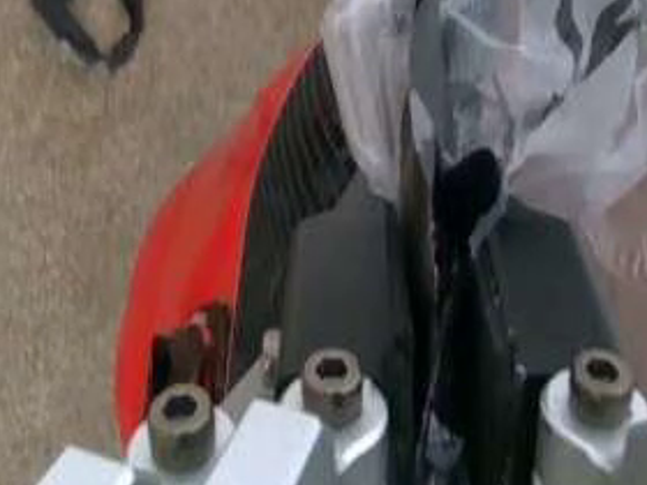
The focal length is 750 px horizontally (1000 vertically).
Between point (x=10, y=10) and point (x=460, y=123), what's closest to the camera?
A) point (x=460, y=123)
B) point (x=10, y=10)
A
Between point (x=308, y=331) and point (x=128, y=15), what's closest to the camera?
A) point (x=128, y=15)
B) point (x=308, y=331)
B
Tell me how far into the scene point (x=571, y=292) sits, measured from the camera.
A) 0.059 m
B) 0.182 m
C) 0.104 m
C
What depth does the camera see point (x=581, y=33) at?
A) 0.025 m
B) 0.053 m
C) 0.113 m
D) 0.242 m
C
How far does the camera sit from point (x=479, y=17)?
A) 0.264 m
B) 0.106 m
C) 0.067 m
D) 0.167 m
B
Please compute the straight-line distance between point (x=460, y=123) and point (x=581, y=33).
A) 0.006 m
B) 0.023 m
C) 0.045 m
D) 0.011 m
B
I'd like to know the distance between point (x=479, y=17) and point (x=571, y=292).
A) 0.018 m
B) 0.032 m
B
